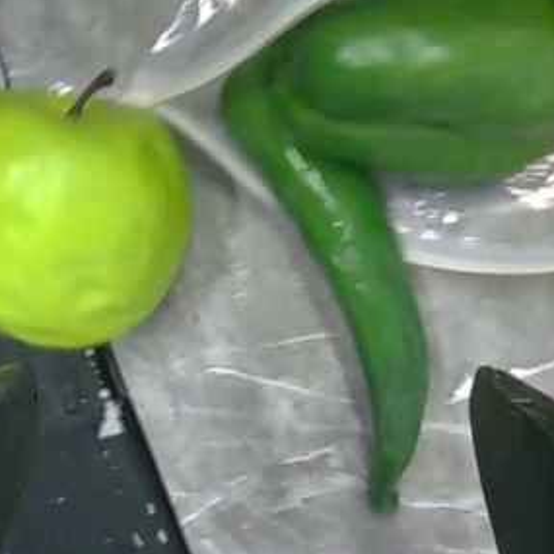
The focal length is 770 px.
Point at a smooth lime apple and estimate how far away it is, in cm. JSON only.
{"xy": [55, 212], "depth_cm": 20.3}
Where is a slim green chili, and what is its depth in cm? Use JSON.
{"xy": [352, 265], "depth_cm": 23.9}
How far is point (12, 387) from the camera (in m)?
0.138
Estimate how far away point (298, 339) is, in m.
0.272
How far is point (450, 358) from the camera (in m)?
0.272
